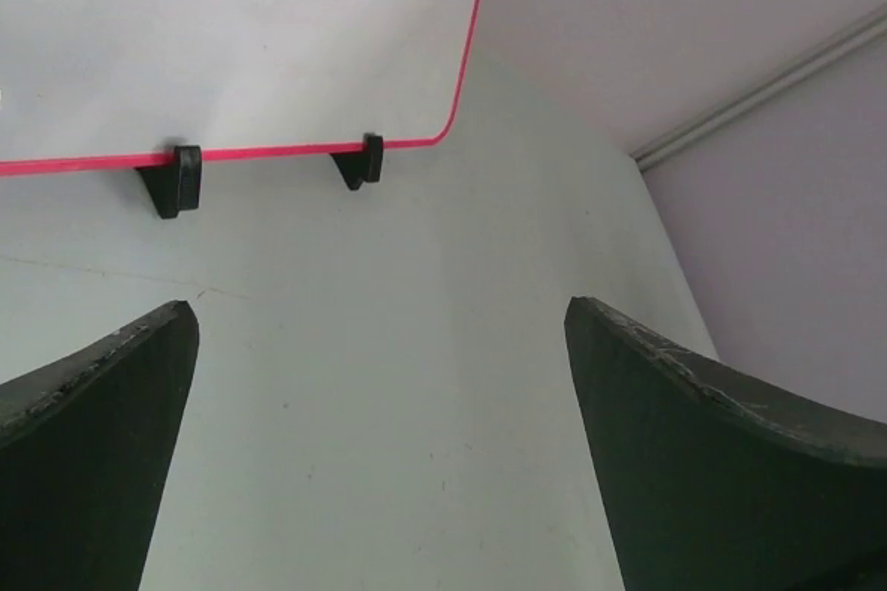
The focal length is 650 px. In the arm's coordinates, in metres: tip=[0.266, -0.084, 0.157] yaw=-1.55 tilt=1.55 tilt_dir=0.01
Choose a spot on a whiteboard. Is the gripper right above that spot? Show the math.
Whiteboard: pixel (14, 23)
Spot straight below the gripper: (99, 481)
Offset right in the picture: about -0.097 m
Offset up in the picture: about 0.126 m
Picture right, in the arm's axes = (cos(yaw), sin(yaw)) = (cos(-1.55), sin(-1.55)) = (0.021, -1.000)
Picture up, in the arm's axes = (-sin(yaw), cos(yaw)) = (1.000, 0.021)
Move = offset right * picture right + offset up * picture up = -0.097 * (0.021, -1.000) + 0.126 * (1.000, 0.021) = (0.124, 0.100) m
New position = tip + move = (0.266, -0.084) + (0.124, 0.100) = (0.390, 0.016) m
Length of the move = sqrt(0.124^2 + 0.100^2) = 0.159 m
Lined up (within 0.02 m)? 0.159 >= 0.02, so no
